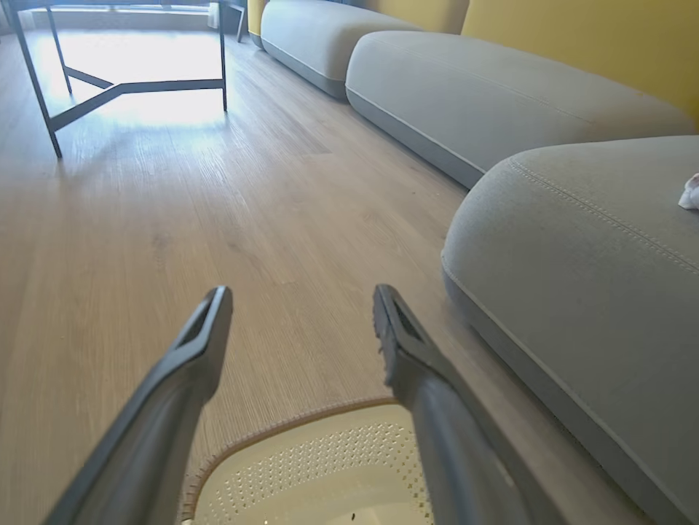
the grey seat at pixel (x=579, y=254) depth: 47.7 centimetres
viewer distance to point (x=378, y=166): 124.9 centimetres
Distance (the grey seat at pixel (x=579, y=254), point (x=12, y=180)): 132.4 centimetres
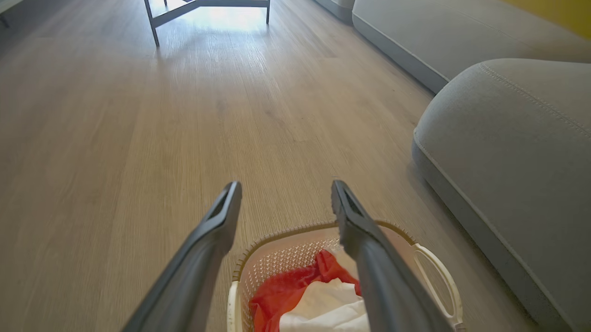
point (x=398, y=39) depth: 110.4 centimetres
viewer distance to point (x=162, y=217): 50.6 centimetres
Distance (the basket at pixel (x=259, y=263), point (x=398, y=39)): 121.2 centimetres
